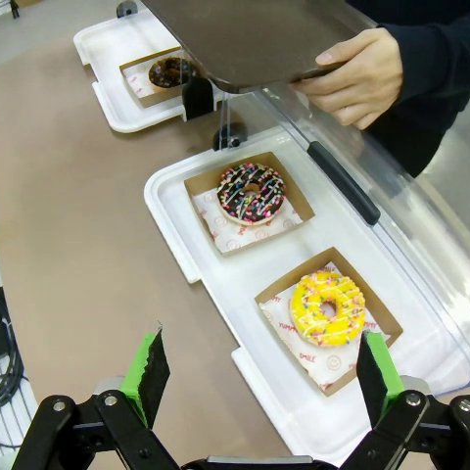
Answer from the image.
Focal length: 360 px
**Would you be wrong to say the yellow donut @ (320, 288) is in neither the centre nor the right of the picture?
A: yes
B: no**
A

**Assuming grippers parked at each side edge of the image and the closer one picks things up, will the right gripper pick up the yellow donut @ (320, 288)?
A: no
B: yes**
B

